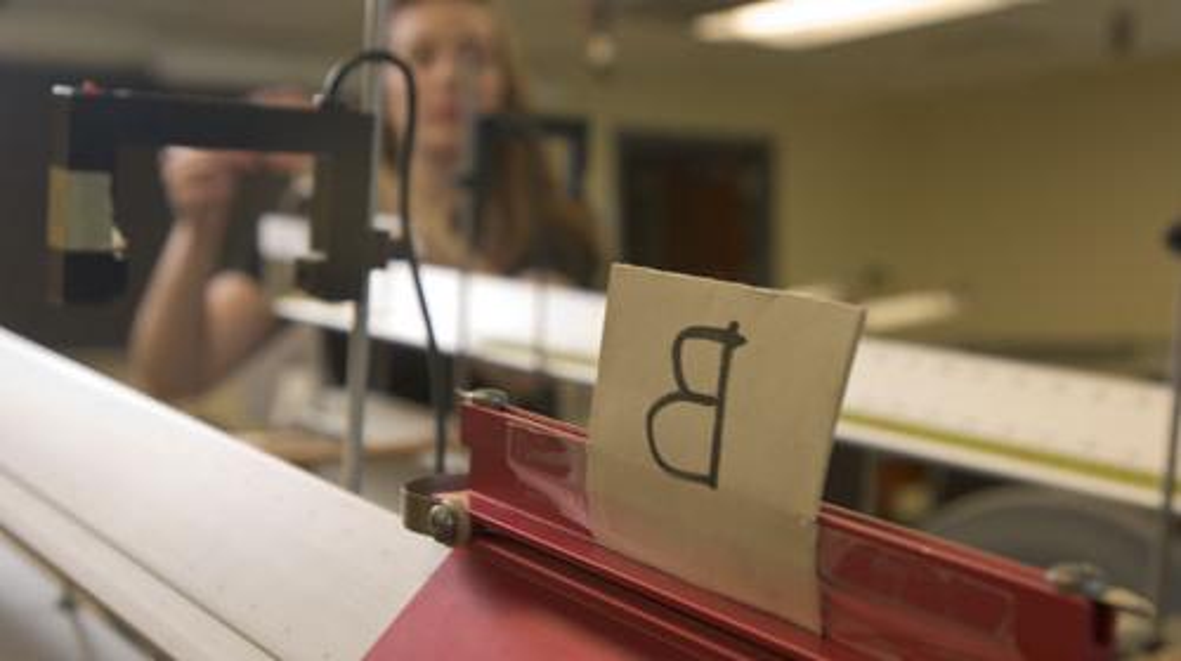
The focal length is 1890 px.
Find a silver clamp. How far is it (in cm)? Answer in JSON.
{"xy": [1097, 588], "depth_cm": 48.9}
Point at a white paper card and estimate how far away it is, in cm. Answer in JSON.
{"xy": [716, 430], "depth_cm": 57.3}
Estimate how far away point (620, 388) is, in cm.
60.3
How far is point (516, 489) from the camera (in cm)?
65.0
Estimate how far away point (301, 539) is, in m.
0.74
